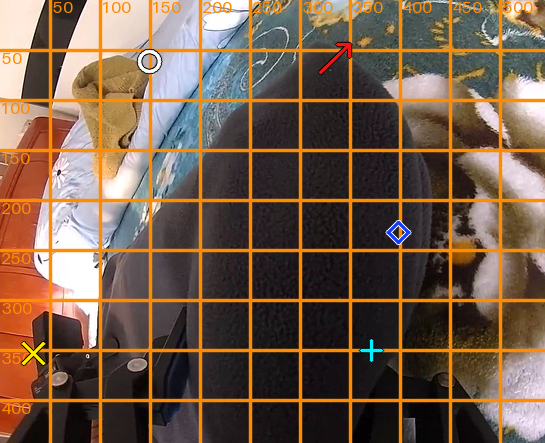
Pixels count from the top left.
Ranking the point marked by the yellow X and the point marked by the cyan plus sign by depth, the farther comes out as the point marked by the yellow X.
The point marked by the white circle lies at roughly 791 millimetres from the camera.
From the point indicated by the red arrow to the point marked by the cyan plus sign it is 170 millimetres.
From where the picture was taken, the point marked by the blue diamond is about 64 millimetres away.
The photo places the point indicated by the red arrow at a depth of 142 millimetres.
